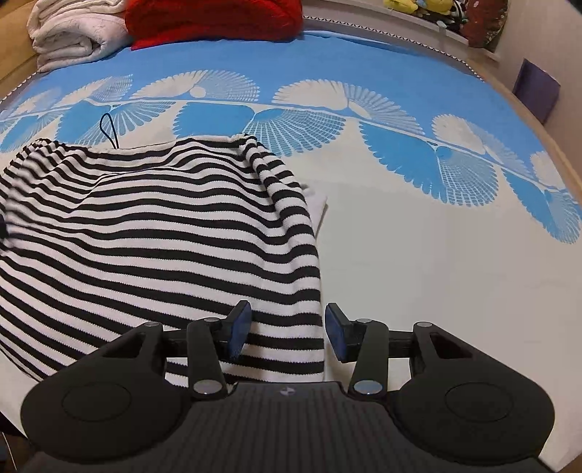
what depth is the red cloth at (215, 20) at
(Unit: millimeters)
570 mm.
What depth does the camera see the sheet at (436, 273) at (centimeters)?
24.2 cm.
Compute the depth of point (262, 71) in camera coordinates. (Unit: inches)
19.4 in.
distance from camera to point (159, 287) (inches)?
7.8 in.
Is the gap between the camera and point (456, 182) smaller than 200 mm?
No.
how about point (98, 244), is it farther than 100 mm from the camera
Yes.
